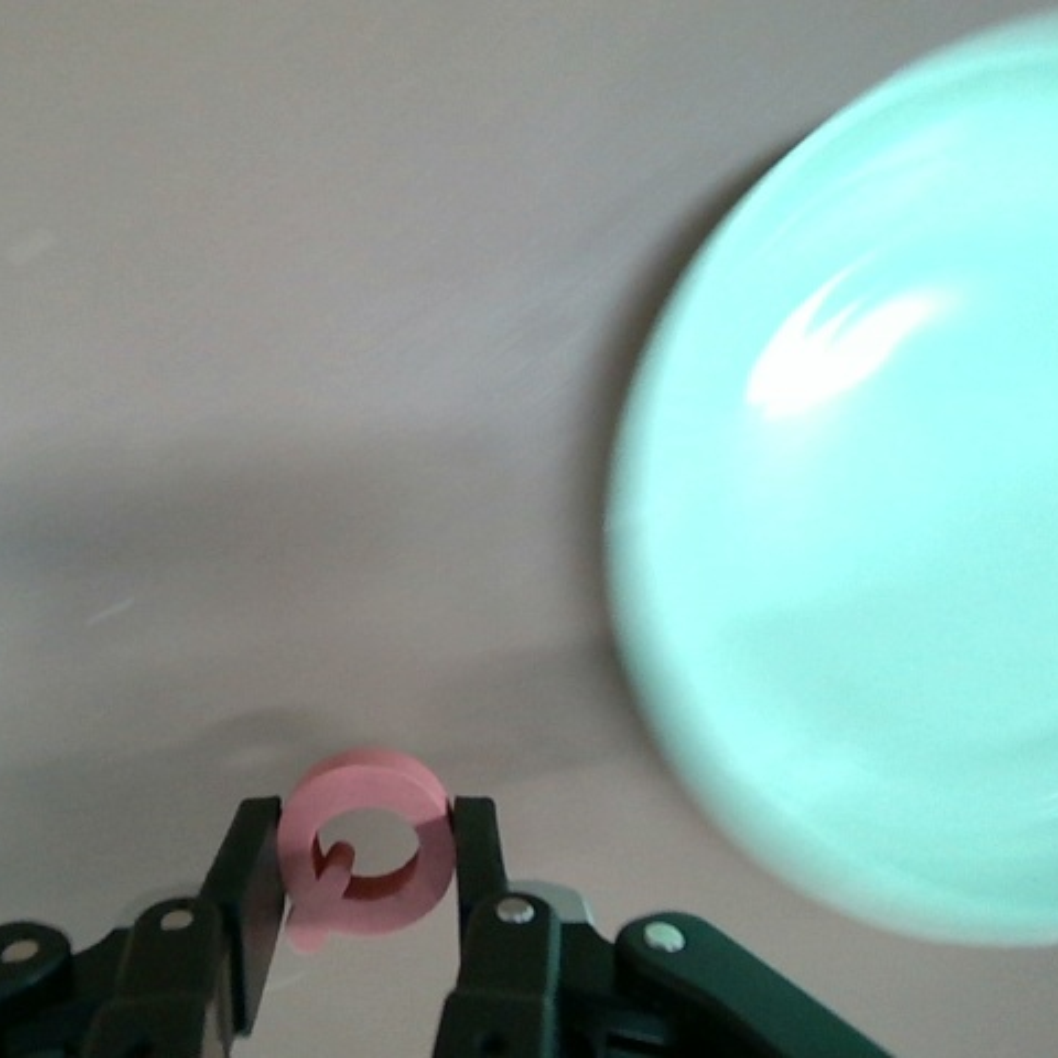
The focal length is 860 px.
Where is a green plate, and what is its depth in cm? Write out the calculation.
Location: (865, 516)
Edge pixels: (865, 98), (865, 915)
Apparent size = 915 - 98 = 817 px
Actual size ≈ 19.6 cm
Depth = focal length × actual size / apparent size = 860 × 19.6 / 817 = 20.6 cm
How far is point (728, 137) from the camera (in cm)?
19.8
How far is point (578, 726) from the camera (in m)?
0.212
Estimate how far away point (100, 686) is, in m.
0.207
